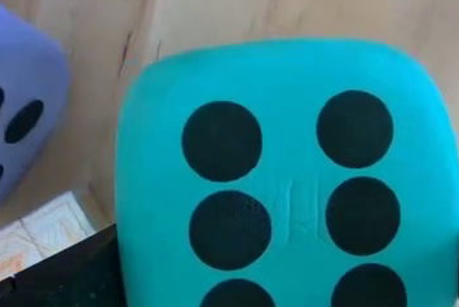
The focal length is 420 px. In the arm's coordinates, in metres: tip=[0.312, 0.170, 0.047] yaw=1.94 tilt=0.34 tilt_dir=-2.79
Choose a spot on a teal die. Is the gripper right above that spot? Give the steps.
Teal die: at (286, 205)
Where the gripper would land: (301, 243)
Gap right in the image: about -0.004 m
Gap up in the image: about 0.011 m
Image right, in the arm's axes = (cos(yaw), sin(yaw)) = (cos(1.94), sin(1.94)) = (-0.361, 0.933)
Image up, in the arm's axes = (-sin(yaw), cos(yaw)) = (-0.933, -0.361)
Move = gap right * image right + gap up * image up = -0.004 * (-0.361, 0.933) + 0.011 * (-0.933, -0.361) = (-0.009, -0.008) m
New position = tip + move = (0.312, 0.170) + (-0.009, -0.008) = (0.303, 0.162) m
Length of the move = sqrt((-0.009)^2 + (-0.008)^2) = 0.012 m
Lined up (within 0.02 m)? 0.012 < 0.02, so yes
